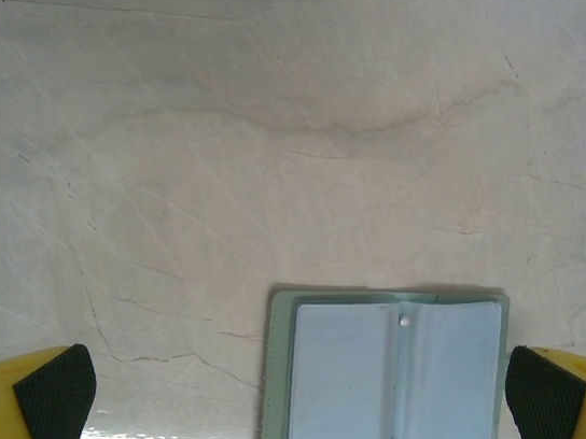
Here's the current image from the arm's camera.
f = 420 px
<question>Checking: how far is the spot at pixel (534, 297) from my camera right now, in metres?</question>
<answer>About 0.281 m.</answer>
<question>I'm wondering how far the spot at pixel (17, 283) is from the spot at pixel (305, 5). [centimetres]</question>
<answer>Around 19.0 cm, point to point.</answer>
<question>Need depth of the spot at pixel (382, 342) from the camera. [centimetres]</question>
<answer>It's roughly 23.1 cm from the lens.</answer>
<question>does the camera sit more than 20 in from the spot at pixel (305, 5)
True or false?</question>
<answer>false</answer>
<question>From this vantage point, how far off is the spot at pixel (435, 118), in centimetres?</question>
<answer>It's 24.9 cm away.</answer>
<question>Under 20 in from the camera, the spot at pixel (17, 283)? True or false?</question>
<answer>true</answer>
